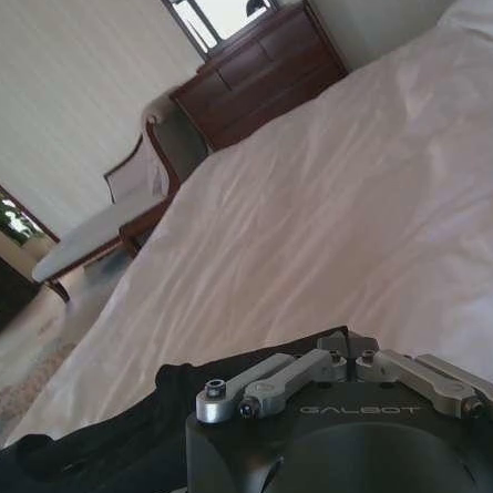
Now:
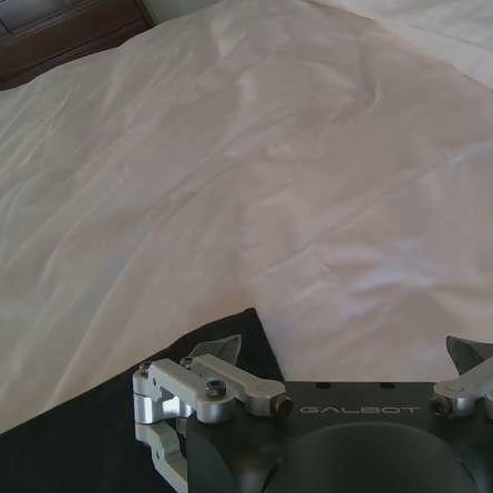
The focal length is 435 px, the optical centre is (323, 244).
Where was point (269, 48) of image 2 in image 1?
[459, 109]
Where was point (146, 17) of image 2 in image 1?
[335, 57]
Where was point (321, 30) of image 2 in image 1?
out of view
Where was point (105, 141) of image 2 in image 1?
[307, 212]
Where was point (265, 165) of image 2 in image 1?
[459, 259]
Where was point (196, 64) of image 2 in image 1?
[385, 127]
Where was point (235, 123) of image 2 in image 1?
[426, 202]
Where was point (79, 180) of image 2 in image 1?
[287, 254]
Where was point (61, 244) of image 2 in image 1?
[276, 322]
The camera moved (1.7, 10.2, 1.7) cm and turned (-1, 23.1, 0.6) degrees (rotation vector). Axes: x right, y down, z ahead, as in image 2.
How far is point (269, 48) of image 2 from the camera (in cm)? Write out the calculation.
In image 1: (459, 109)
Lens distortion: small
With the camera's turn undone = (459, 109) rotated by (1, -23.1, -0.6) degrees = (278, 106)
Disparity in y = 106 − 48 = 58 px
Pixels from centre = 106 − 244 = -138 px
Depth = (focal length × move down − pixels from centre × move ahead) ÷ disparity = (435 × 10.2 − (-138) × 1.7) ÷ 58 = (4437 − (-234.6)) ÷ 58 = 4671.6 ÷ 58 = 80.5 cm
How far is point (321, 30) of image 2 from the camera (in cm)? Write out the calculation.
In image 1: out of view, so can't triangulate
Estimated depth ≈ 81.7 cm
